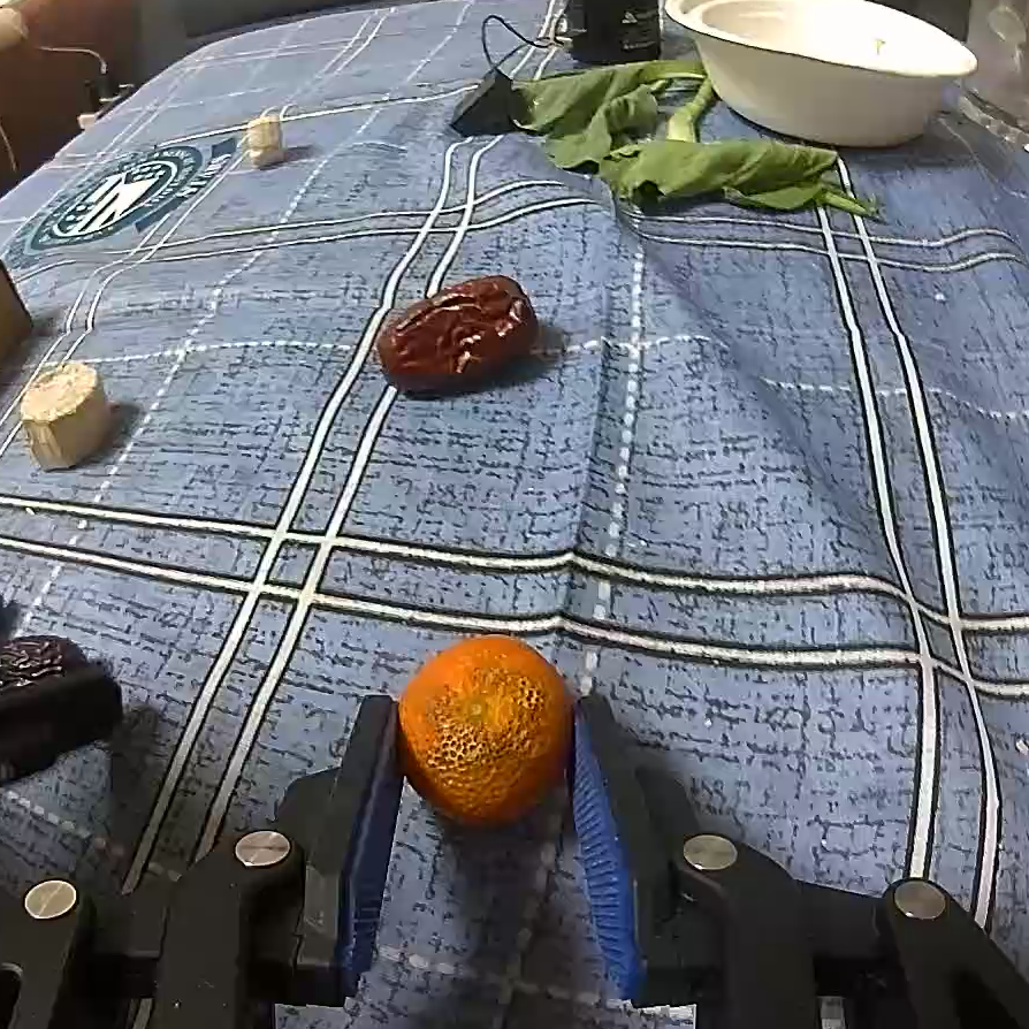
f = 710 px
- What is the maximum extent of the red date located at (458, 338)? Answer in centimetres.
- 4.2 cm
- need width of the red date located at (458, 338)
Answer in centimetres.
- 2.6 cm
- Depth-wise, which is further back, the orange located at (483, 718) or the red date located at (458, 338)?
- the red date
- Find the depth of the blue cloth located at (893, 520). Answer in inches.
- 5.7 in
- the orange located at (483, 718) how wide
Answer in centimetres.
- 2.7 cm
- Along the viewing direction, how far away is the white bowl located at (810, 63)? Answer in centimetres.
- 20.5 cm
